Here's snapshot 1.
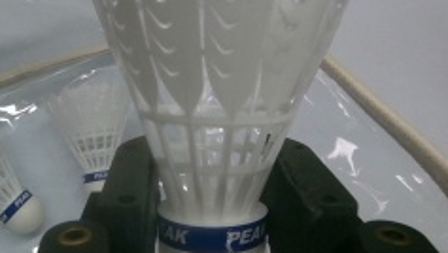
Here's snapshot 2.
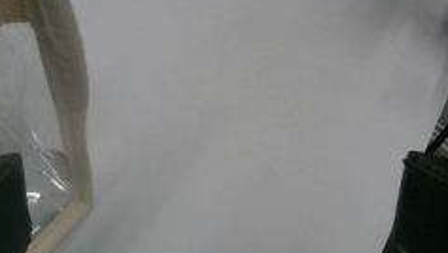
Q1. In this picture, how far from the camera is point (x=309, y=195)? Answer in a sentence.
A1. Point (x=309, y=195) sits about 299mm away.

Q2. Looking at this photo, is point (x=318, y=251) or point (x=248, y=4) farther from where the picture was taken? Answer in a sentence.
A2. The more distant is point (x=248, y=4).

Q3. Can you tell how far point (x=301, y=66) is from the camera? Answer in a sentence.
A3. It's 361mm away.

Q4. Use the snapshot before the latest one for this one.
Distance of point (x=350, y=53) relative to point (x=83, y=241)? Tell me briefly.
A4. Somewhere around 415mm.

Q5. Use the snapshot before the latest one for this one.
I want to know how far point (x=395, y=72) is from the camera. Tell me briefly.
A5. Around 450mm.

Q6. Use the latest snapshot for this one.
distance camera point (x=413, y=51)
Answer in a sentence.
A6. The depth is 430mm.

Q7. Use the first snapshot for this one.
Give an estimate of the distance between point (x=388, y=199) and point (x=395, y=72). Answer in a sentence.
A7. The distance is about 144mm.

